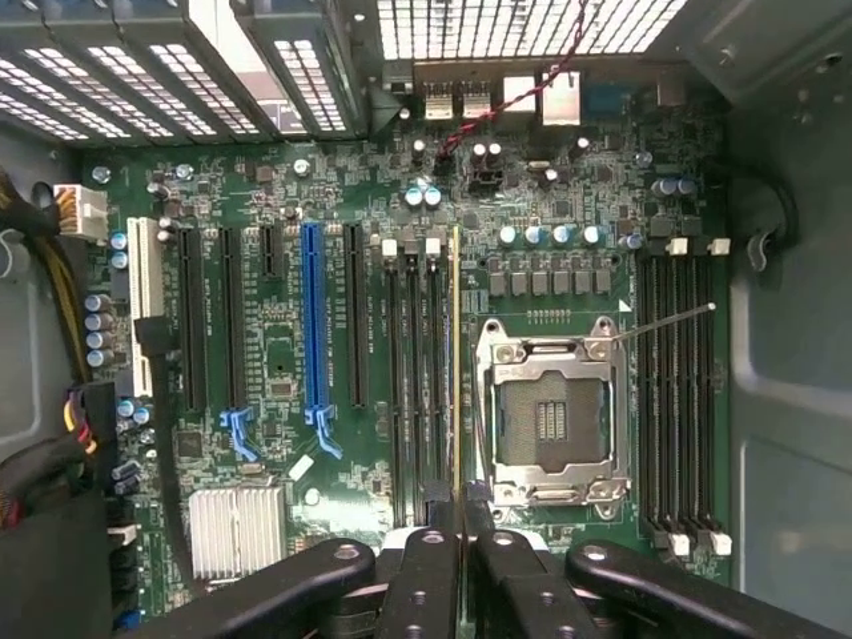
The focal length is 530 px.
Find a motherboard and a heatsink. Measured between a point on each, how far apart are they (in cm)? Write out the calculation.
Motherboard: at (401, 322), depth ~ 26.1 cm
Heatsink: at (237, 525), depth ~ 25.7 cm
Offset in the image plane ~ 12.8 cm
Depth offset = 26.1 - 25.7 = 0.4 cm
Straight-line distance = sqrt(offset in the image plane**2 + depth offset**2) = sqrt(12.8**2 + 0.4**2) = 12.8 cm
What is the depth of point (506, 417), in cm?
26.1
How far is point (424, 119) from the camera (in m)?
0.259
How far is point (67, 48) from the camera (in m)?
0.165
